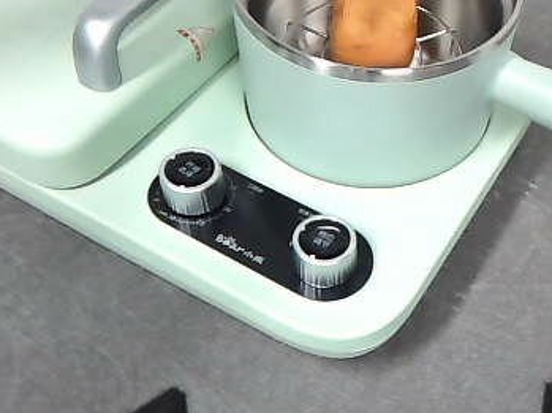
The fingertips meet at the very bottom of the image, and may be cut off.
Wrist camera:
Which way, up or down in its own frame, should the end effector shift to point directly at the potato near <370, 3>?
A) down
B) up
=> B)
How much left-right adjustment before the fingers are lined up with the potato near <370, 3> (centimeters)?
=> Right by 0.3 centimetres.
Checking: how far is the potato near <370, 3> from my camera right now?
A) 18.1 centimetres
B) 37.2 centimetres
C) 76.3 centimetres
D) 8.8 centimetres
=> B)
